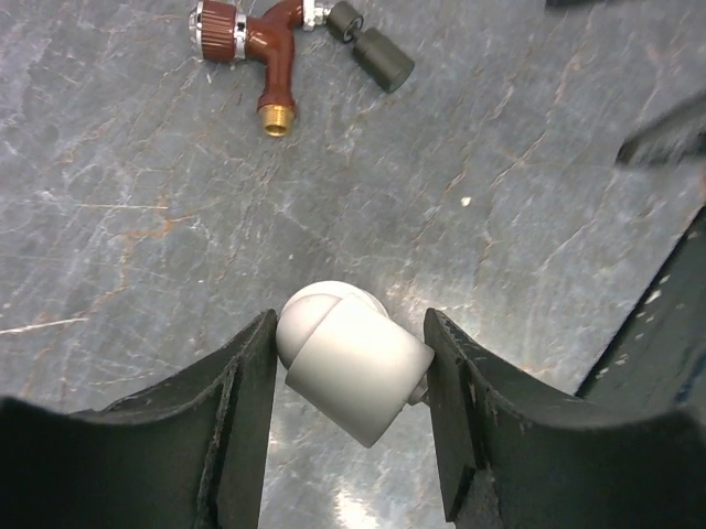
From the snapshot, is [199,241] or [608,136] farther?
[608,136]

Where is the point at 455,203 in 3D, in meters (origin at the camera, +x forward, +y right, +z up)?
(0.323, 0.071, 0.047)

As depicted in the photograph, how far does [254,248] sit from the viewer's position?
0.300 m

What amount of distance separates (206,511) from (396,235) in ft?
0.834

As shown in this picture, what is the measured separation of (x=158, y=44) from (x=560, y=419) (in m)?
0.360

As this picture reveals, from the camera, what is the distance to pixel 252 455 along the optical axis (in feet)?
0.346

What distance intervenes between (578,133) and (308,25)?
228 millimetres

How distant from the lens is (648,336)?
32.1 cm

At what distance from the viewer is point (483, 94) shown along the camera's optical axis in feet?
1.118

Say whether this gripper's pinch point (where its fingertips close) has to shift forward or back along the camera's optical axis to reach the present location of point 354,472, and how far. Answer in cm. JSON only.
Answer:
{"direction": "forward", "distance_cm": 13.4}

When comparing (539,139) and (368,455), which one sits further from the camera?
(539,139)

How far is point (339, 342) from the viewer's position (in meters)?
0.116

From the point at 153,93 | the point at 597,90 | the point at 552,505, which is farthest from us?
the point at 597,90

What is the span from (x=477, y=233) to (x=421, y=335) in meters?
0.087

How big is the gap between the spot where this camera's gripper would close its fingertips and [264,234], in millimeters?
171

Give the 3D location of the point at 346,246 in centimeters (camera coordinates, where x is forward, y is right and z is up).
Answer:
(30.8, -0.9, 1.4)

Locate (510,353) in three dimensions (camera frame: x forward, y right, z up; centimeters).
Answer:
(30.9, 10.8, -6.2)

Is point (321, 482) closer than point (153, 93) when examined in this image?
Yes

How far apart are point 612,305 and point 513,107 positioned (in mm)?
172

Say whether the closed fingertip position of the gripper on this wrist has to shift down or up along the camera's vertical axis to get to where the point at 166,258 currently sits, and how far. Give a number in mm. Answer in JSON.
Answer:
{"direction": "up", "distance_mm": 24}

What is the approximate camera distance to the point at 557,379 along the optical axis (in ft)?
1.017

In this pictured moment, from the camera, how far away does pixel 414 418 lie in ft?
0.964

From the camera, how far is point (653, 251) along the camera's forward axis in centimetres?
33.6

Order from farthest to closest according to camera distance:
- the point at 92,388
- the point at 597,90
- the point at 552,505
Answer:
the point at 597,90 > the point at 92,388 > the point at 552,505

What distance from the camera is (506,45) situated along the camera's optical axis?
0.351m

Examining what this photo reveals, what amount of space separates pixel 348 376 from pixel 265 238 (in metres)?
0.205

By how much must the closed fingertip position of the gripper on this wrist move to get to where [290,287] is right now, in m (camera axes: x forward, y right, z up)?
(0.149, -0.046, 0.004)
